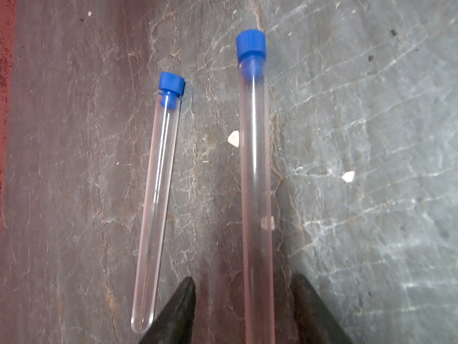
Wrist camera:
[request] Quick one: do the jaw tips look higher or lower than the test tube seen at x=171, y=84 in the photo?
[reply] lower
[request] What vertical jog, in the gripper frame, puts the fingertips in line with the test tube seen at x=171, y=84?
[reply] 69 millimeters up
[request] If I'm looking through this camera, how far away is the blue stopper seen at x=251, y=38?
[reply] ~106 millimeters
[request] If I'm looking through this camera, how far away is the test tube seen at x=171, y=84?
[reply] ~139 millimeters
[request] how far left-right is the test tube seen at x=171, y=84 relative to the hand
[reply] 48 millimeters to the left
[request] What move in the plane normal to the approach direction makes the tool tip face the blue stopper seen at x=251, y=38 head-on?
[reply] 3 millimeters to the right and 93 millimeters up
